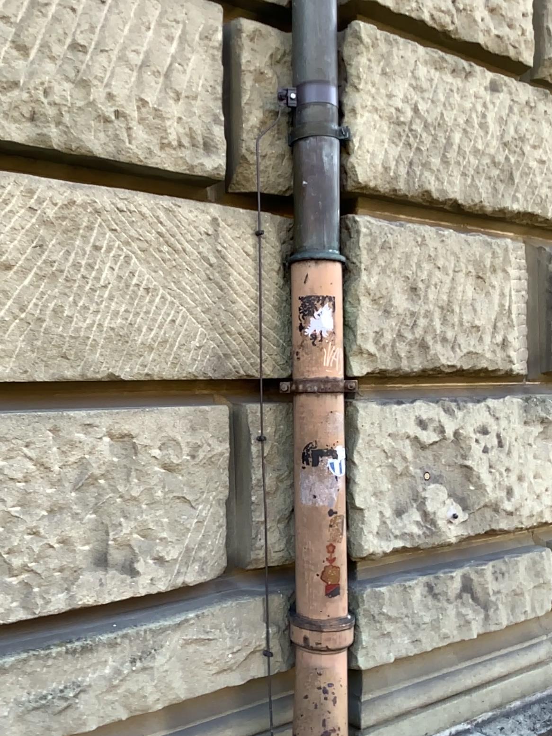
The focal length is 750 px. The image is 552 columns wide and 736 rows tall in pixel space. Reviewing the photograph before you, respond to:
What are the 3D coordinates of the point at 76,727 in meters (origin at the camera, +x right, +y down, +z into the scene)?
(-0.44, 0.79, 1.62)

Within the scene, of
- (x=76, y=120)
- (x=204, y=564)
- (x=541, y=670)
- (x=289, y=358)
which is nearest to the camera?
(x=76, y=120)

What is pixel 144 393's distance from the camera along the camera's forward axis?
1.83 meters

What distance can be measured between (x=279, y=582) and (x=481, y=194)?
1318 mm

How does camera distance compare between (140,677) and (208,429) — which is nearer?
(140,677)

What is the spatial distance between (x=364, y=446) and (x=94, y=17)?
1227 mm

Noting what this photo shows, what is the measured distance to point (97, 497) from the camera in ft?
5.53

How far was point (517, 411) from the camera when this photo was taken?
7.87ft

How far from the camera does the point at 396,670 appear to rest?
2131 mm

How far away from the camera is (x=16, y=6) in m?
1.60

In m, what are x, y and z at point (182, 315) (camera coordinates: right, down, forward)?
(-0.23, -0.13, 1.84)

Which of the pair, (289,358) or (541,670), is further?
(541,670)

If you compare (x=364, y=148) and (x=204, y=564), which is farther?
(x=364, y=148)

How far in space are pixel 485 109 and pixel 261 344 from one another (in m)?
1.07

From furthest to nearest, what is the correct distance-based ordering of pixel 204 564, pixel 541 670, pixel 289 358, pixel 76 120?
pixel 541 670 > pixel 289 358 > pixel 204 564 > pixel 76 120

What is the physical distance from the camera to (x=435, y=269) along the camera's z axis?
220cm

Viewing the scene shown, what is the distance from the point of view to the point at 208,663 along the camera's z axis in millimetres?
1843

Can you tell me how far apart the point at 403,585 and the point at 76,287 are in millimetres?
1196

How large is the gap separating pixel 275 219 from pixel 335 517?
0.80m

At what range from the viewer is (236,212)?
195 cm

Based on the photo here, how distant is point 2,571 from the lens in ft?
5.09

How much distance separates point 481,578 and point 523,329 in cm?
84

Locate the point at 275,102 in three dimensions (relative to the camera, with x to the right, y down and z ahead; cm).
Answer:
(0, -72, 205)
